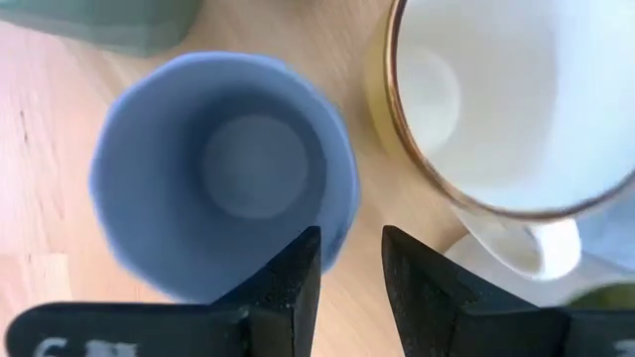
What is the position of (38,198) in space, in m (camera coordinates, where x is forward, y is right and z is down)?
(0.242, -0.215, 0.013)

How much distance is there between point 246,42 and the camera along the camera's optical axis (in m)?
0.205

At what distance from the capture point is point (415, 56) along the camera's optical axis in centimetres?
20.6

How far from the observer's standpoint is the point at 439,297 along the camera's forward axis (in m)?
0.065

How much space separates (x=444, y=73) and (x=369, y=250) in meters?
0.128

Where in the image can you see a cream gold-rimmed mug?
(516, 99)

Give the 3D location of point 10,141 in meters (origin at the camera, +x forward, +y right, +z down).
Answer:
(0.236, -0.230, -0.030)

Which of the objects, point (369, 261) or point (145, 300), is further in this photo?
point (145, 300)

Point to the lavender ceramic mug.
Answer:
(223, 174)

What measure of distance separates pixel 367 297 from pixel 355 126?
12.2 cm

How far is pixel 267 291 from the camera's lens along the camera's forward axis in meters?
0.062

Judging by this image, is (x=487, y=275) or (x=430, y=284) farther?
(x=487, y=275)

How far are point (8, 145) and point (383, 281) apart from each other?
0.964ft

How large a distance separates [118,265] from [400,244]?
25.1 cm

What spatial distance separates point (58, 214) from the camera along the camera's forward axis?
244 millimetres

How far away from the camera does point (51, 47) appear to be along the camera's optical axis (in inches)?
9.20

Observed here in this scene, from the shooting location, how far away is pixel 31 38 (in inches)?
9.12

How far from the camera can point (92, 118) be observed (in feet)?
0.791
